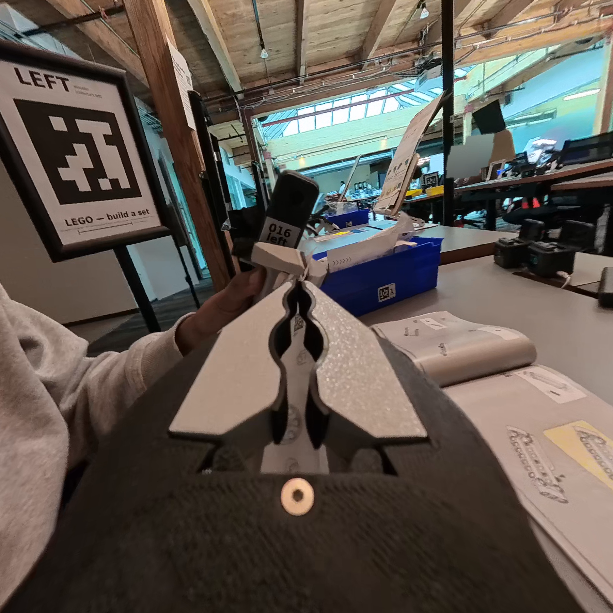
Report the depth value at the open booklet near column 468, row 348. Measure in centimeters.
About 31.2 cm.
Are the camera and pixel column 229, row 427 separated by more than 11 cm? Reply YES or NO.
NO.
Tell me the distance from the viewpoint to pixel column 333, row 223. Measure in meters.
About 1.782 m.
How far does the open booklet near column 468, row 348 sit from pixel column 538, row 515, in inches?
About 6.3 in.
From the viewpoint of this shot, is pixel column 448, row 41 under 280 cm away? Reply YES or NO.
YES.
